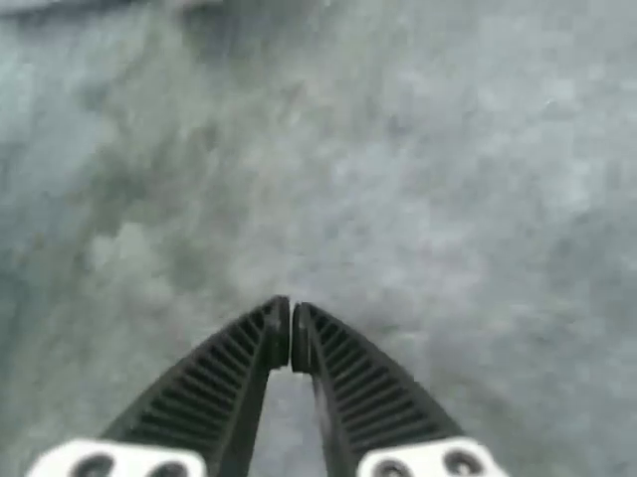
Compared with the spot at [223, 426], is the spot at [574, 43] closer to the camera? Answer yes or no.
no

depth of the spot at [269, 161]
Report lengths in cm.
I'd estimate 17.0 cm.

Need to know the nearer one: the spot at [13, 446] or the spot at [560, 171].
The spot at [13, 446] is the nearer one.

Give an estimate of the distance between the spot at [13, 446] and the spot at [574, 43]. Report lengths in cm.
The distance is about 26.0 cm.

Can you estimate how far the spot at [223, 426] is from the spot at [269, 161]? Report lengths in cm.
10.8 cm or so.

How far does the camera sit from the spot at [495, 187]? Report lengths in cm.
The camera is 17.4 cm from the spot at [495, 187].

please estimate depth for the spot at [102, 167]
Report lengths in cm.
Estimated at 16.5 cm.

